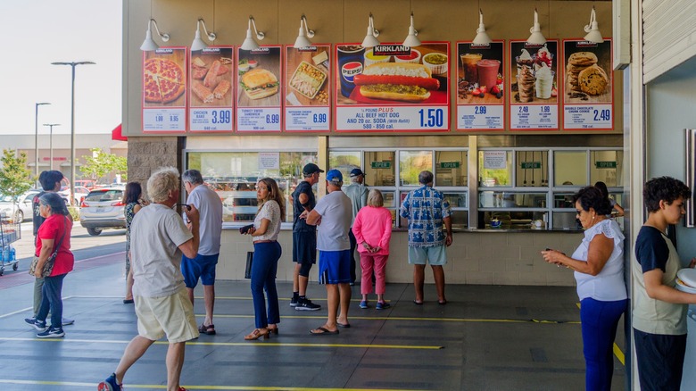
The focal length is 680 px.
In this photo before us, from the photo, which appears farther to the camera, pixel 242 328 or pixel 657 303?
pixel 242 328

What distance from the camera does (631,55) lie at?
497cm

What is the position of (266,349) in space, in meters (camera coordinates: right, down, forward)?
(-0.87, 1.65, 7.30)

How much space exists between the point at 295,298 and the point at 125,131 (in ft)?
15.7

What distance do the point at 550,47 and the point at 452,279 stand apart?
4.22m

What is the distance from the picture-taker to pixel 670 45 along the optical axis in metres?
4.32

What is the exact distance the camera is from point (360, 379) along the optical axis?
6203 millimetres

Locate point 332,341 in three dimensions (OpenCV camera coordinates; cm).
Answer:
(-17, 163, 762)

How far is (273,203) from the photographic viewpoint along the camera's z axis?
760 cm

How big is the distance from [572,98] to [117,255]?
38.7 ft

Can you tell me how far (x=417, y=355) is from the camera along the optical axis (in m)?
7.02

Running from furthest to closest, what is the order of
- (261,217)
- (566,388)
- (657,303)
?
(261,217) → (566,388) → (657,303)

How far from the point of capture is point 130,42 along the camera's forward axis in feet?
40.1

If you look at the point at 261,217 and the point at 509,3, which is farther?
the point at 509,3

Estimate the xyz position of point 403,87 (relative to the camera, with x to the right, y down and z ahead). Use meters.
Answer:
(0.95, -1.84, 11.61)

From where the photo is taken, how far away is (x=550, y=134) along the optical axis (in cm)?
1148

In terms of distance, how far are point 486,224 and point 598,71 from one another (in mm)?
3123

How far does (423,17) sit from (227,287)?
223 inches

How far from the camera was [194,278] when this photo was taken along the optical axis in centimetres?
788

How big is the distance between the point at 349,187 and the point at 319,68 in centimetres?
237

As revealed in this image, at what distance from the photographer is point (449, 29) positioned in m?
11.6

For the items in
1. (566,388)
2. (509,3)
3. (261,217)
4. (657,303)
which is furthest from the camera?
(509,3)

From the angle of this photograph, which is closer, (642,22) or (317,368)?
(642,22)
